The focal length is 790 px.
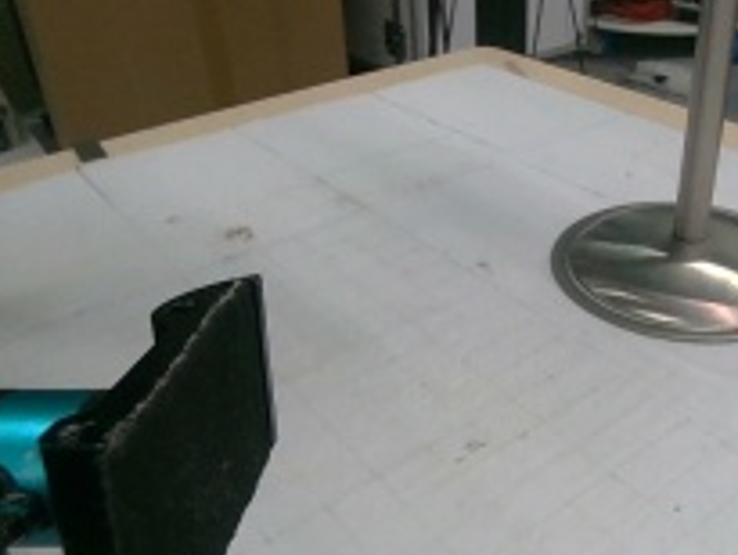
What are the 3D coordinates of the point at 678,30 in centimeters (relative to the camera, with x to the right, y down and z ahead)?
(114.4, -91.4, 277.6)

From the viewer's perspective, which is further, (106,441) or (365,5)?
(365,5)

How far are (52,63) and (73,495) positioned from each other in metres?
1.82

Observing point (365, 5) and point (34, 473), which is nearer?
point (34, 473)

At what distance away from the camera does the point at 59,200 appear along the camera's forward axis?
56.8 cm

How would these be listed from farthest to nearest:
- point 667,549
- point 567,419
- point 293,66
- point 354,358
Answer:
point 293,66 → point 354,358 → point 567,419 → point 667,549

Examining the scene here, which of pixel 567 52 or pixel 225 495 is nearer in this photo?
pixel 225 495

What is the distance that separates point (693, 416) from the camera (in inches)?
12.57

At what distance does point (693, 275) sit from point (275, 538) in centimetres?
24.7

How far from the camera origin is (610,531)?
0.27 meters

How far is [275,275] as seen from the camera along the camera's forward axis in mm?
452

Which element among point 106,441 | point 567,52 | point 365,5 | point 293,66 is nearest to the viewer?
point 106,441

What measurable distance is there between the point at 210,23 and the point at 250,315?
6.276 feet

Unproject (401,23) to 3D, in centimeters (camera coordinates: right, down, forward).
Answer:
(10.1, -74.0, 230.2)

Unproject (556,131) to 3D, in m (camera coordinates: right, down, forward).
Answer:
(0.148, -0.114, 0.602)

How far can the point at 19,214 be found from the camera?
1.807ft

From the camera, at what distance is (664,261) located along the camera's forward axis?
1.327ft

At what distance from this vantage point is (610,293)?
1.291ft

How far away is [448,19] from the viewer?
1535 millimetres

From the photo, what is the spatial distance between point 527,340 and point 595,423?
6.5cm

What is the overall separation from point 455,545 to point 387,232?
24.3 cm

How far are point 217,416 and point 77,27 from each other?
1.81m

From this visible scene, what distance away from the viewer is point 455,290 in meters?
0.42
